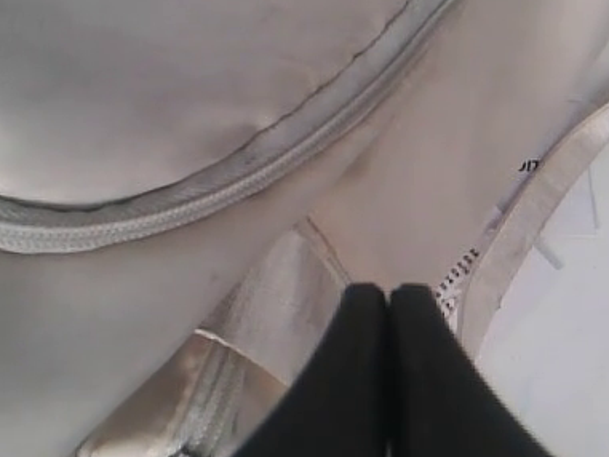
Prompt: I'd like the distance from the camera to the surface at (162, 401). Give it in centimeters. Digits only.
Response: 19.1

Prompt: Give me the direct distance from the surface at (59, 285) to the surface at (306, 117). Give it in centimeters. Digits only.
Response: 6.5

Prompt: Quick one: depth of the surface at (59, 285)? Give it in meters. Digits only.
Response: 0.170

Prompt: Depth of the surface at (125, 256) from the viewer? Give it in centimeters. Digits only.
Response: 17.1

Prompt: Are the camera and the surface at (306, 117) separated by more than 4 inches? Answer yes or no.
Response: yes

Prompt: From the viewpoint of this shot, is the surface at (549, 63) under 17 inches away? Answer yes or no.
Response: yes

